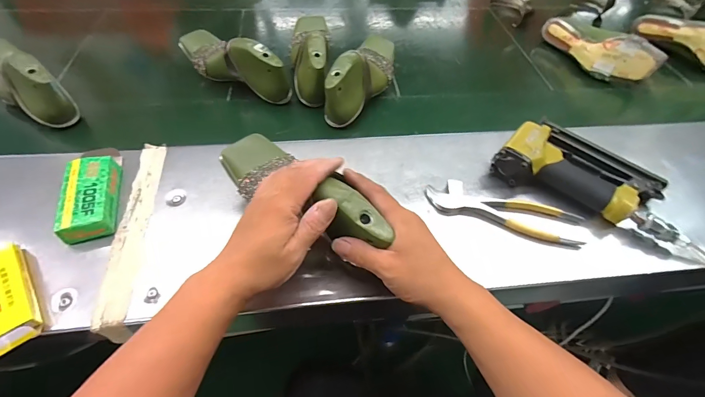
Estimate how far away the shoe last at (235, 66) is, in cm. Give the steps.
Edges: (178, 41), (290, 85)
Physical span ≈ 20.9 cm
Span in pixels = √((290 - 178)² + (85 - 41)²) = 120 px
Focal length ≈ 340 px
Distance from the camera = focal length · physical span / span in pixels = 340 · 20.9 / 120 = 59.2 cm
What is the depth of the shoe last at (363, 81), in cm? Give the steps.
Edges: (394, 46), (324, 117)
Physical span ≈ 17.3 cm
Span in pixels = √((394 - 324)² + (117 - 46)²) = 100 px
Distance from the camera = focal length · physical span / span in pixels = 340 · 17.3 / 100 = 58.8 cm
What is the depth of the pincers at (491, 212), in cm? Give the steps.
Edges: (425, 196), (585, 242)
Physical span ≈ 21.0 cm
Span in pixels = √((585 - 425)² + (242 - 196)²) = 166 px
Distance from the camera = focal length · physical span / span in pixels = 340 · 21.0 / 166 = 43.0 cm
